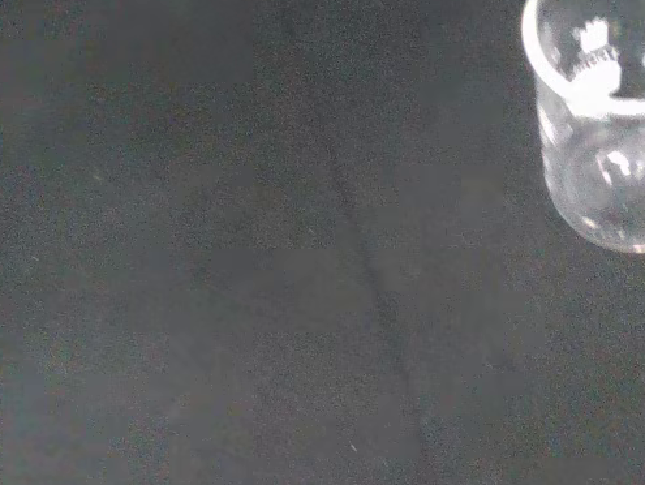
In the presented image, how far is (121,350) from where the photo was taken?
283 millimetres

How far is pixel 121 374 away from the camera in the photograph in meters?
0.28

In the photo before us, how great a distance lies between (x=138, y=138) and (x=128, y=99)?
23 millimetres

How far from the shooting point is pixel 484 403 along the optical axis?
237 millimetres

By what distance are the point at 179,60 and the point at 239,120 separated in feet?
0.15

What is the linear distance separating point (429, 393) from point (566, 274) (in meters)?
0.06

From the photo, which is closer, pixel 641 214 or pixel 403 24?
pixel 641 214

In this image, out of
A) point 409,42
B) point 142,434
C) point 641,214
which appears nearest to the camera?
point 641,214

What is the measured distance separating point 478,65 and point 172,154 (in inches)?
4.86

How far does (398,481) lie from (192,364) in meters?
0.08

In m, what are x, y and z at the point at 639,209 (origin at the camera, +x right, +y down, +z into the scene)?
(0.090, -0.010, 0.227)

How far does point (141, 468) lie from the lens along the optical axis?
26.0 centimetres

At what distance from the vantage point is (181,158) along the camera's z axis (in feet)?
1.03

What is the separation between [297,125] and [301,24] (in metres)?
0.05

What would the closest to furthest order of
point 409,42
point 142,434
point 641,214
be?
point 641,214 < point 142,434 < point 409,42

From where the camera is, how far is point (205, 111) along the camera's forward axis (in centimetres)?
32.2

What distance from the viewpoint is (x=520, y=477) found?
0.22 meters

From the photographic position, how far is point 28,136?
34.5cm

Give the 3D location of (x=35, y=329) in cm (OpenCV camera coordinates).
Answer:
(-10.5, 3.2, 29.8)

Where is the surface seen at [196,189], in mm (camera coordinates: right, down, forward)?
(-48, -20, 305)

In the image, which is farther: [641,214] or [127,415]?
[127,415]

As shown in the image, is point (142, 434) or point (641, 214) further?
point (142, 434)

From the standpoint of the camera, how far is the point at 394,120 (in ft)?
0.96
